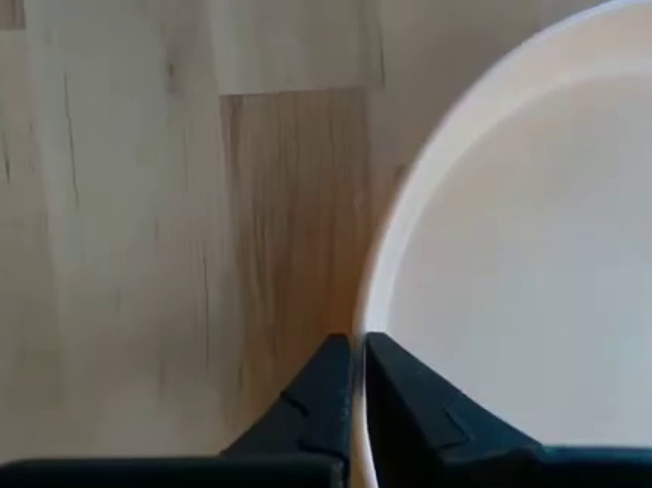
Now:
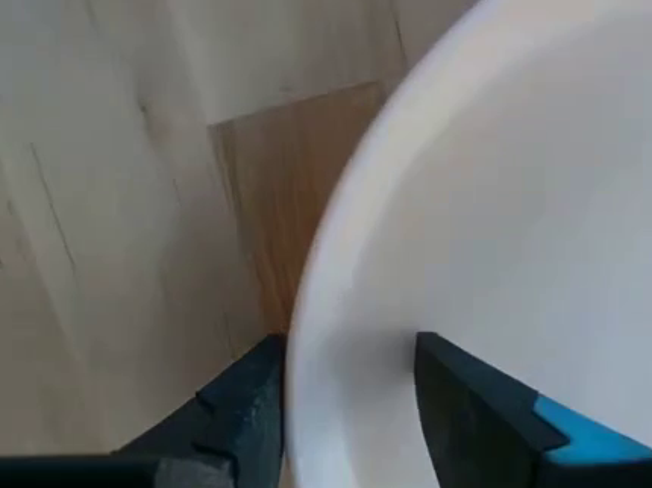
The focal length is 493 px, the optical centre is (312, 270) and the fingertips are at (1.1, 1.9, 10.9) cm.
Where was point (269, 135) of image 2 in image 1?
[268, 116]
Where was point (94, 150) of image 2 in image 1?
[120, 96]
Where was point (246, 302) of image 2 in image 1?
[225, 251]
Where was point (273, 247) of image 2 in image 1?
[257, 213]
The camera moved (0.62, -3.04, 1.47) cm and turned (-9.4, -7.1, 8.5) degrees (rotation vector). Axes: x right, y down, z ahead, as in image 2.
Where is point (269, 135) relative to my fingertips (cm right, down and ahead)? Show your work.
Same point in image 1: (268, 116)
Lens distortion: small
Without the rotation = (268, 116) rotated by (9.4, 7.1, -8.5) degrees = (298, 27)
Shift in y = 27 - 135 = -108 px
Pixels from centre = 27 - 270 = -243 px
Depth = (focal length * move down - pixels from centre * move ahead) / shift = (493 * (-3.04) - (-243) * 1.47) / (-108) = (-1498.72 - (-357.21)) / (-108) = -1141.51 / (-108) = 10.6 cm
Right of the camera = (x - centre x) * depth / focal length = (269 - 312) * 10.6 / 493 = -0.9 cm
Down from the camera = (y - centre y) * depth / focal length = (135 - 270) * 10.6 / 493 = -2.9 cm
From the fingertips = (right, down, depth) - fingertips = (-0.9, -2.9, 10.6) - (1.1, 1.9, 10.9) = (-2.0, -4.8, -0.3) cm
If I closed now, would that point be between the fingertips? no
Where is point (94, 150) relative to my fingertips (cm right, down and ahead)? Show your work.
Same point in image 1: (120, 96)
Lens distortion: small
Without the rotation = (120, 96) rotated by (9.4, 7.1, -8.5) degrees = (147, 37)
Shift in y = 37 - 150 = -113 px
Pixels from centre = 37 - 270 = -233 px
Depth = (focal length * move down - pixels from centre * move ahead) / shift = (493 * (-3.04) - (-233) * 1.47) / (-113) = (-1498.72 - (-342.51)) / (-113) = -1156.21 / (-113) = 10.2 cm
Right of the camera = (x - centre x) * depth / focal length = (94 - 312) * 10.2 / 493 = -4.5 cm
Down from the camera = (y - centre y) * depth / focal length = (150 - 270) * 10.2 / 493 = -2.5 cm
From the fingertips = (right, down, depth) - fingertips = (-4.5, -2.5, 10.2) - (1.1, 1.9, 10.9) = (-5.6, -4.4, -0.7) cm
If I closed now, would that point be between the fingertips? no
